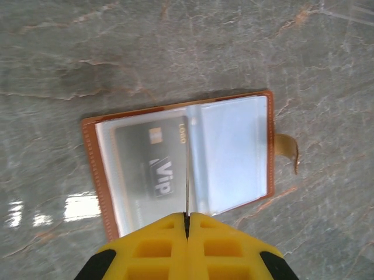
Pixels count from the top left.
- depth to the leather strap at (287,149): 0.210 m.
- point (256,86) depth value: 0.199 m.
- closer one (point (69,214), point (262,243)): Point (262,243).
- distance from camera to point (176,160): 0.175 m.
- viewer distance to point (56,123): 0.148 m.
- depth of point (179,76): 0.171 m.
